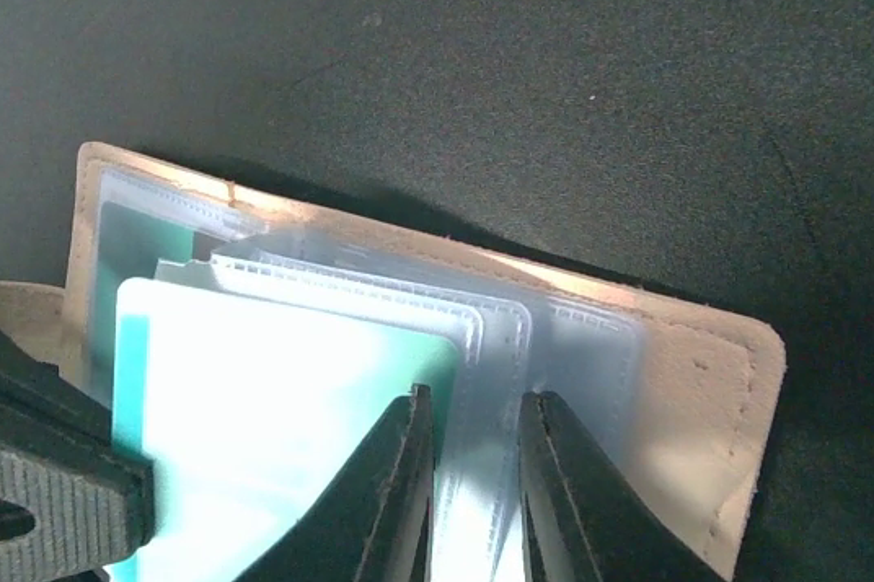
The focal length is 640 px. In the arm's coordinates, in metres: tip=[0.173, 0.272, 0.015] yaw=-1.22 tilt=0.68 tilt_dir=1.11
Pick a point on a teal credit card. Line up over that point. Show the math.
Teal credit card: at (247, 398)
Going straight down, the gripper lands at: (482, 425)
Offset right in the image ≈ -0.033 m
Offset up in the image ≈ 0.003 m
Image right, in the arm's axes = (cos(yaw), sin(yaw)) = (cos(-1.22), sin(-1.22)) = (0.344, -0.939)
Image up, in the arm's axes = (-sin(yaw), cos(yaw)) = (0.939, 0.344)
Move = offset right · image right + offset up · image up = -0.033 · (0.344, -0.939) + 0.003 · (0.939, 0.344) = (-0.009, 0.032) m
Target = tip + move = (0.173, 0.272) + (-0.009, 0.032) = (0.164, 0.304) m
Length of the move = √((-0.009)² + 0.032²) = 0.033 m
Lined up before moving (within 0.02 m)? 0.033 ≥ 0.02, so no
